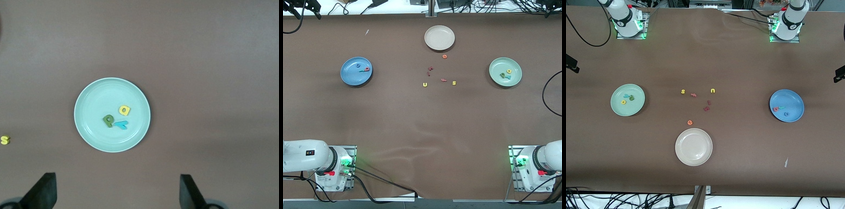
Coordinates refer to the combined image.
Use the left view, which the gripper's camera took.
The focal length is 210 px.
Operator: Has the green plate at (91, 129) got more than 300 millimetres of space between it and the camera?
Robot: yes
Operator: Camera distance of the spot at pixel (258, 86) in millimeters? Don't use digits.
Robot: five hundred fifty-three millimetres
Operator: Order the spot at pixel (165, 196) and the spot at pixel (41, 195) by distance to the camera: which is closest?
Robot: the spot at pixel (41, 195)
